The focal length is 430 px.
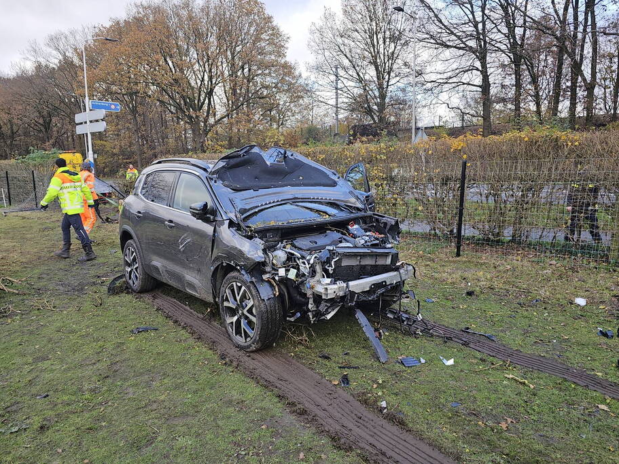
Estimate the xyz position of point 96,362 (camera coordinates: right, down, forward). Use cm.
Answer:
(-205, 125, 415)

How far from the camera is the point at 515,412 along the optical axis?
10.7 ft

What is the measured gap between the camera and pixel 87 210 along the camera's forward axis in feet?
30.3

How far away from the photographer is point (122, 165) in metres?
37.2

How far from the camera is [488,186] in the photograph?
804cm

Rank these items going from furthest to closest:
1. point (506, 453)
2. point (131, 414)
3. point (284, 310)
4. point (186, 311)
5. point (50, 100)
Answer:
1. point (50, 100)
2. point (186, 311)
3. point (284, 310)
4. point (131, 414)
5. point (506, 453)

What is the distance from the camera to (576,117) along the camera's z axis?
17.9 metres

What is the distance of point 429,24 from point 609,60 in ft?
25.6

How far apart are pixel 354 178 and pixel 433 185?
3.01m

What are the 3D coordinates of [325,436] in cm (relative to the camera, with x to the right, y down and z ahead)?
(11, 143, 300)

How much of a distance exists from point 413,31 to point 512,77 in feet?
18.3

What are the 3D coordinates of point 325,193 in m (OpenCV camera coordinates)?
(0.20, -0.48, 5.37)

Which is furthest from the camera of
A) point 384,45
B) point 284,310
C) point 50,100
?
point 50,100

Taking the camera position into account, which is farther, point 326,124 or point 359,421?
point 326,124

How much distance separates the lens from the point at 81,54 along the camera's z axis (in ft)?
101

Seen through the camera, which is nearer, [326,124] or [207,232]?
[207,232]

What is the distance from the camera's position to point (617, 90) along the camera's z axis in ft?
59.0

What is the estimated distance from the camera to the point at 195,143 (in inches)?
1135

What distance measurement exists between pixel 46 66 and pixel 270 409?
43.2m

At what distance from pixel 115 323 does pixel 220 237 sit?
1869mm

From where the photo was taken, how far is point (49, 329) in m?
4.98

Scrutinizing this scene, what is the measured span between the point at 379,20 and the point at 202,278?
1158 inches
